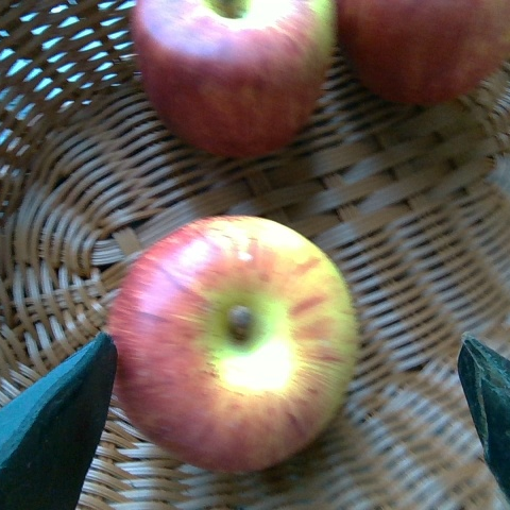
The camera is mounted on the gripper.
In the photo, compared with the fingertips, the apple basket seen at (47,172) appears higher.
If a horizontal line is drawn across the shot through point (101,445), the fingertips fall above it.
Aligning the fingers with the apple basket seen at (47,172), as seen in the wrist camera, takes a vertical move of 1.3cm up.
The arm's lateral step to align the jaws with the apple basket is 9.2cm to the left.
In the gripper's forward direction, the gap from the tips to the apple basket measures 9.4cm.
